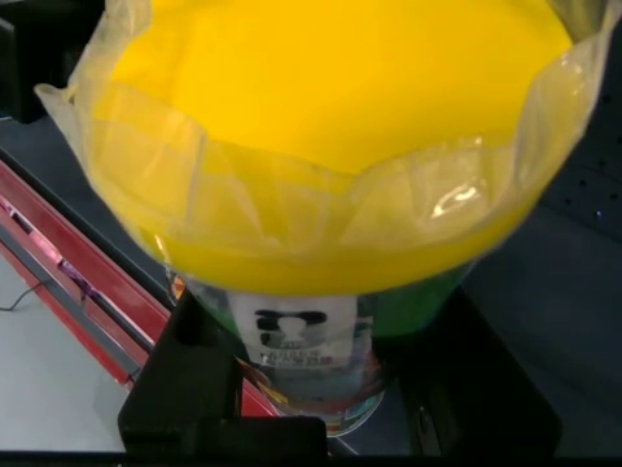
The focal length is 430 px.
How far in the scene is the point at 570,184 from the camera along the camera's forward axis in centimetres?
38.8

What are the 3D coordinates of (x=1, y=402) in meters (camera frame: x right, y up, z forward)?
(-0.861, -0.472, 1.124)

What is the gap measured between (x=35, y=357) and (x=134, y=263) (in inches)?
44.32

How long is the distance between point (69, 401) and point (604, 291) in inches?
49.06

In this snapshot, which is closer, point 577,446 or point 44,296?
point 577,446

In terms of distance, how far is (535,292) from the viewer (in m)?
0.352

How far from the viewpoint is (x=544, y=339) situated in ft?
1.074

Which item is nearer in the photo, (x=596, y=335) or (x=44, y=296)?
(x=596, y=335)

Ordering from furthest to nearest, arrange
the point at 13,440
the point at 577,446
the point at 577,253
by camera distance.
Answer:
the point at 13,440
the point at 577,253
the point at 577,446

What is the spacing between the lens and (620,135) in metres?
0.343

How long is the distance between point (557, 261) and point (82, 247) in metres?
0.406

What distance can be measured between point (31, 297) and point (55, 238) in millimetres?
1127

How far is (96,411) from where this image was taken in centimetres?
110.2

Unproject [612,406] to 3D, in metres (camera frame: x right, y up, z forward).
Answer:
(0.200, -0.115, 0.301)

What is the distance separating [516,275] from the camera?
360mm

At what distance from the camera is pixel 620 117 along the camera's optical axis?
33.5cm

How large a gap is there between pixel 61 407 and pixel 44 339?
222mm

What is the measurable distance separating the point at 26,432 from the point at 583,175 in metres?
1.349

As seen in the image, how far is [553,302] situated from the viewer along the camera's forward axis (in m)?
0.348

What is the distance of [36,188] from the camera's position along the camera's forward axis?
38.4 cm

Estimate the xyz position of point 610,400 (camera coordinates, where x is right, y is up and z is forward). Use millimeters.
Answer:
(200, -112, 303)

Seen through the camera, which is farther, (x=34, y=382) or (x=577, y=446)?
(x=34, y=382)

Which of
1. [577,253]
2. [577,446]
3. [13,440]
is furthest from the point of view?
[13,440]
